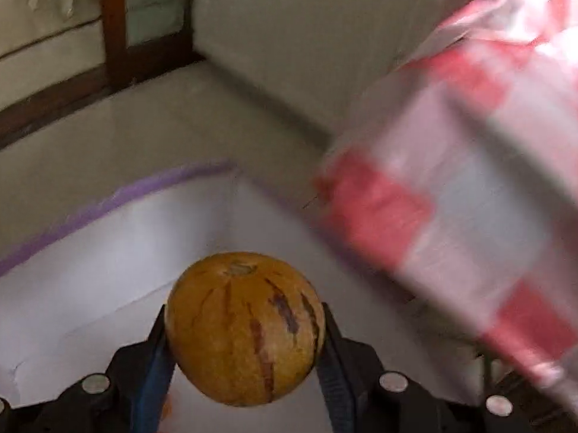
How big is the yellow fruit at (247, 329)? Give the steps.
Physical size ≈ 4.2 cm
Opposite edges: (166, 329), (324, 329)
Apparent size = 324 − 166 = 158 px
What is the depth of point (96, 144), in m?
1.077
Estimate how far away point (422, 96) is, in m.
0.149
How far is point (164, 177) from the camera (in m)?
0.236
